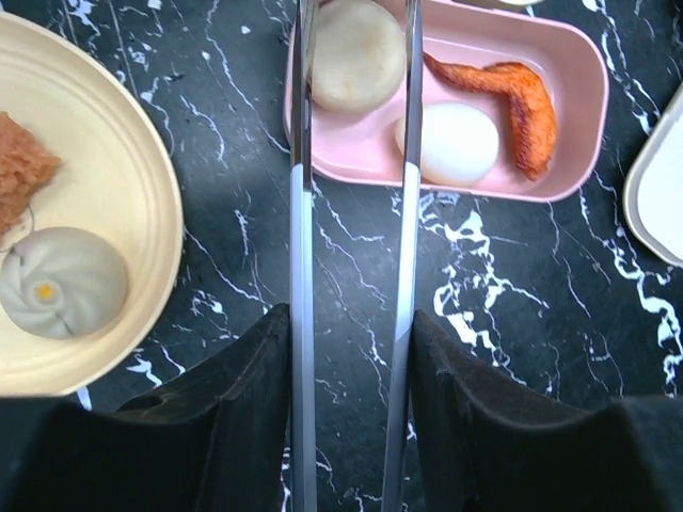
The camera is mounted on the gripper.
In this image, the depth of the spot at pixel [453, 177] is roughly 25.8 centimetres.
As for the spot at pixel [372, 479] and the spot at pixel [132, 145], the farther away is the spot at pixel [372, 479].
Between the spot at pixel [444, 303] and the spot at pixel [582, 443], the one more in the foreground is the spot at pixel [582, 443].
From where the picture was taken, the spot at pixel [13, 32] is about 22.1 centimetres away.
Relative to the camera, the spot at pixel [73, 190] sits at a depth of 25.2 centimetres.
